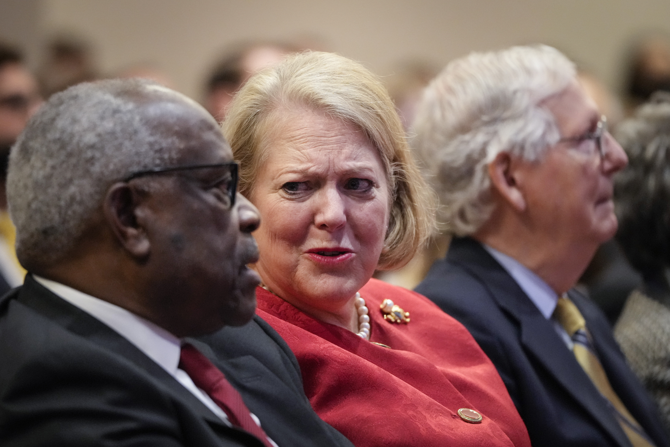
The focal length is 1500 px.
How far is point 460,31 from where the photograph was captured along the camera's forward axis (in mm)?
14492

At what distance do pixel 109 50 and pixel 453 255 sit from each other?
759cm

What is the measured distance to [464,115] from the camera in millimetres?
5035

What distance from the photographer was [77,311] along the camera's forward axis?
221 centimetres

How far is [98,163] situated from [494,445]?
54.9 inches

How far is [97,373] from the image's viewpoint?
2.06 metres

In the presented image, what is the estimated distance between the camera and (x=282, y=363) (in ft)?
9.51

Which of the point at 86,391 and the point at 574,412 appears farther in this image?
the point at 574,412

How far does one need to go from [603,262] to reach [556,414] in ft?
13.5

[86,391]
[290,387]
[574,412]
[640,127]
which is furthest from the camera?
[640,127]

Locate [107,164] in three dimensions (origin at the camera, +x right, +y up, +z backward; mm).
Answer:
(-333, 86, -2193)

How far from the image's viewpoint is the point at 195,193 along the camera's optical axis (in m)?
2.31

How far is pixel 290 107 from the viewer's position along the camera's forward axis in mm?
3443

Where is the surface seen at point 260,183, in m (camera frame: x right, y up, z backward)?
(-0.17, 0.09, -3.46)

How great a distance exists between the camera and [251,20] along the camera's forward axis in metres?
12.9

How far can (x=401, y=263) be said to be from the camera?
12.9 ft

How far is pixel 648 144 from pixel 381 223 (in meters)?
2.45

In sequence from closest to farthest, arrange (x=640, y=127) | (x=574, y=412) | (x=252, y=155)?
1. (x=252, y=155)
2. (x=574, y=412)
3. (x=640, y=127)

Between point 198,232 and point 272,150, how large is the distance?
3.76 ft

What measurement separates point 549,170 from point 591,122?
0.24m

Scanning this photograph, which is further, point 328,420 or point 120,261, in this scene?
point 328,420

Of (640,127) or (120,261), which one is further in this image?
(640,127)

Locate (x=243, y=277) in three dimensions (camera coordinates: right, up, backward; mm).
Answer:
(-149, -89, -2453)
